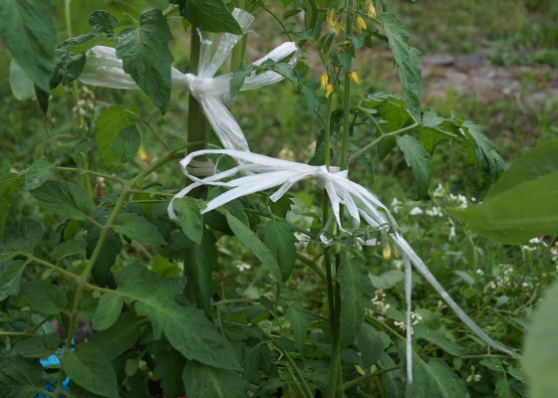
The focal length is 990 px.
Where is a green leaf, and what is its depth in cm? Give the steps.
Position in the image: (174, 316)
Opposite edges: (122, 269), (234, 369)
Size in the image = sqrt((234 - 122)**2 + (369 - 269)**2) = 150 px
Real size ~ 12.2 cm
Distance = focal length * real size / size in the image = 990 * 12.2 / 150 = 80.5 cm
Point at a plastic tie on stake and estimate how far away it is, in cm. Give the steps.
Position in the image: (338, 197)
Opposite edges: (206, 149), (514, 355)
Size in the image = sqrt((514 - 206)**2 + (355 - 149)**2) = 371 px
Real size ~ 33.4 cm
Distance = focal length * real size / size in the image = 990 * 33.4 / 371 = 89.1 cm
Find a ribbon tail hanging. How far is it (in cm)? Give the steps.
Position in the image: (445, 295)
Opposite edges: (394, 235), (511, 355)
Size in the image = sqrt((511 - 394)**2 + (355 - 235)**2) = 168 px
Real size ~ 15.6 cm
Distance = focal length * real size / size in the image = 990 * 15.6 / 168 = 91.9 cm
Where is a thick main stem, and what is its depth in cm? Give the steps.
Position in the image: (343, 164)
Opposite edges: (331, 397), (349, 0)
Size in the image = sqrt((349 - 331)**2 + (397 - 0)**2) = 397 px
Real size ~ 36.6 cm
Distance = focal length * real size / size in the image = 990 * 36.6 / 397 = 91.3 cm
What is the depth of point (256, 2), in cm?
92.9
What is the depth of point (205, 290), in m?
0.847
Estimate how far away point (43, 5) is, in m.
0.697
